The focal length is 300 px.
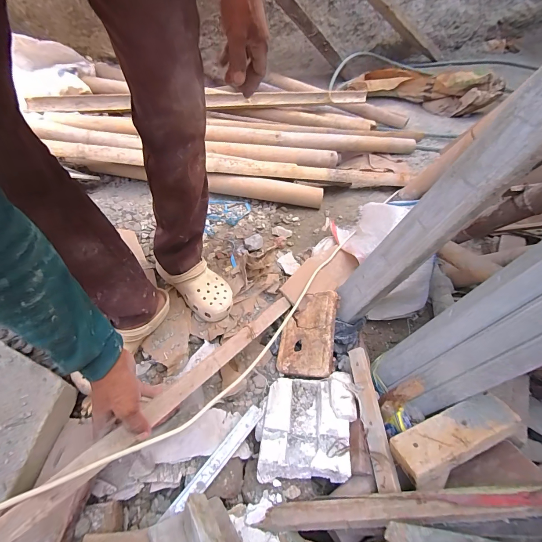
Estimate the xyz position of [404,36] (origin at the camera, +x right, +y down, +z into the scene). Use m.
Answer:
(0.797, -1.396, 1.785)

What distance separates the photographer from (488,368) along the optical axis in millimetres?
439

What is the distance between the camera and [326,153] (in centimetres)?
117.6

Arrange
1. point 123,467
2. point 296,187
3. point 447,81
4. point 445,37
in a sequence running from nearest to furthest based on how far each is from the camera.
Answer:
point 123,467 → point 296,187 → point 447,81 → point 445,37

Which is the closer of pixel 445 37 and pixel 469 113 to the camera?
pixel 469 113

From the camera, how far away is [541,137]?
36.7 centimetres

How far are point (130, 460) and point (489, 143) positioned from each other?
763 mm

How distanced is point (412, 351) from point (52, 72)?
1498 millimetres

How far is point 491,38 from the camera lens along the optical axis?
2.010m

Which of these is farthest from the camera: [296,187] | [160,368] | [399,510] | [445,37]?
[445,37]

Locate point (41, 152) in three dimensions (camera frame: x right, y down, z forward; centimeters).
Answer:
(-33.3, -17.2, 43.5)

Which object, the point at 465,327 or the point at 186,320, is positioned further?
the point at 186,320

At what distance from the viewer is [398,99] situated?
5.094ft

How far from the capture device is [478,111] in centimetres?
153.3

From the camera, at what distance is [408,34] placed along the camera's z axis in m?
1.774

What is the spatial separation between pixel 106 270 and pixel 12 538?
0.372 metres

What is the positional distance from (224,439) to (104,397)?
9.36 inches

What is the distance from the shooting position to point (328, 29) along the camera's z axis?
5.350 ft

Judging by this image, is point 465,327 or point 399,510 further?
point 465,327

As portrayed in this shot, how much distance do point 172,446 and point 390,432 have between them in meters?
0.384

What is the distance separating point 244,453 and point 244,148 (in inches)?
38.17

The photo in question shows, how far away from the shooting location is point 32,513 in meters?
0.333

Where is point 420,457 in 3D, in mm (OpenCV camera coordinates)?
(221, 275, 442)
